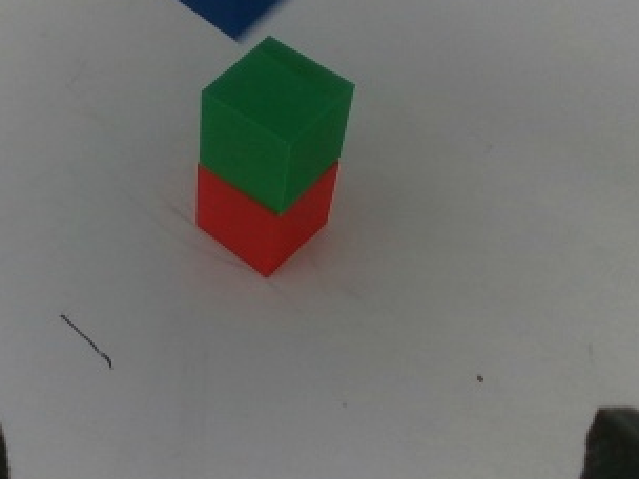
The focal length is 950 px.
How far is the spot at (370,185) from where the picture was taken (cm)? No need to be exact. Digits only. 53
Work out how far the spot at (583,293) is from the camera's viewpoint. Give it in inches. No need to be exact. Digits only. 20
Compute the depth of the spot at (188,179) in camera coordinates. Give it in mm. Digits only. 510
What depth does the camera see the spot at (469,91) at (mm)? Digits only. 574
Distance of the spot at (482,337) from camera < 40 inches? Yep.
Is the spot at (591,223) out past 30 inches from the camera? Nope.
